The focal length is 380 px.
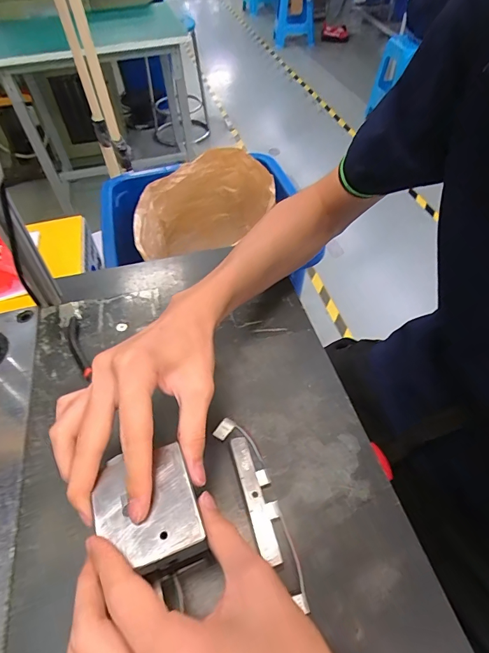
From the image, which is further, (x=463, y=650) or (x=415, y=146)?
(x=415, y=146)

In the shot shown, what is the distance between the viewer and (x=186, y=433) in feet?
0.842

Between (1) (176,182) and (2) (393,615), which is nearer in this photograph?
(2) (393,615)

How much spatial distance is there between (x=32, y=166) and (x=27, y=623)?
2780 millimetres

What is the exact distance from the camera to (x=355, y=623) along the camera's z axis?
258 mm

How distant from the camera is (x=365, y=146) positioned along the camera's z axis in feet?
1.218

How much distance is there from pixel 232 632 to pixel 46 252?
0.663m

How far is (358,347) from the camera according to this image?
0.597m

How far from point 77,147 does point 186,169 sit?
2009 millimetres

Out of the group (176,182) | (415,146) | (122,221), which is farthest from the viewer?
(122,221)

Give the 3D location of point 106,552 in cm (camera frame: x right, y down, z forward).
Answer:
(-7.3, 12.0, 20.1)

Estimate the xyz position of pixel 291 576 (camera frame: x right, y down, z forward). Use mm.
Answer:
(34, 180, 274)

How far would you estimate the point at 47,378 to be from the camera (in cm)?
38.4

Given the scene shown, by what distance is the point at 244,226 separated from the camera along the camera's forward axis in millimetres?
1144

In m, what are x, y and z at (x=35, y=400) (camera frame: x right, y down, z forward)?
(-0.202, 0.072, 0.366)

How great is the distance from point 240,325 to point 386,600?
270mm

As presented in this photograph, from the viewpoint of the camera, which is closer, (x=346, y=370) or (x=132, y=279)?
(x=132, y=279)

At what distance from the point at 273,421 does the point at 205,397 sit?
0.108 meters

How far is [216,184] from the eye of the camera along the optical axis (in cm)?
101.7

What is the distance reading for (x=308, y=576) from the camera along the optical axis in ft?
0.893

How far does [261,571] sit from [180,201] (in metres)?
0.933

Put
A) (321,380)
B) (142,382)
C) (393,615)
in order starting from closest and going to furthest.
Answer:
1. (142,382)
2. (393,615)
3. (321,380)

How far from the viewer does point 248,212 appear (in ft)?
3.645
